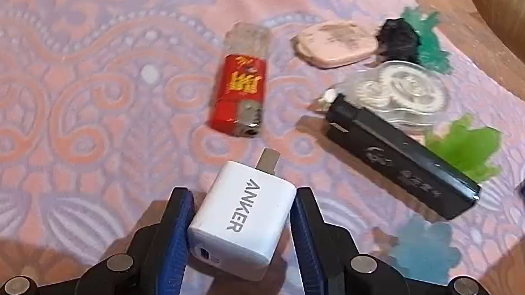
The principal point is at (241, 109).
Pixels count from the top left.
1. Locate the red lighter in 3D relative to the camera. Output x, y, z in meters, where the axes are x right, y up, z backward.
0.000, 0.009, -0.162
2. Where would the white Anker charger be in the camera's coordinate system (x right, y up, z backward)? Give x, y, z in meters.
0.001, -0.035, -0.099
